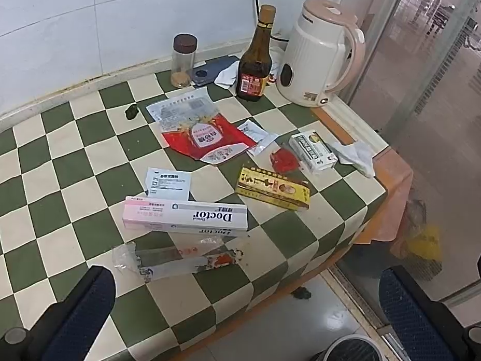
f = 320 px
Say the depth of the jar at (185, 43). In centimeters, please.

64 cm

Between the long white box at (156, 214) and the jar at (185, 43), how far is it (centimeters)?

38 cm

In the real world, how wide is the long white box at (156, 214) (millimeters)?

51 mm

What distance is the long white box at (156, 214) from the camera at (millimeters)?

490 mm

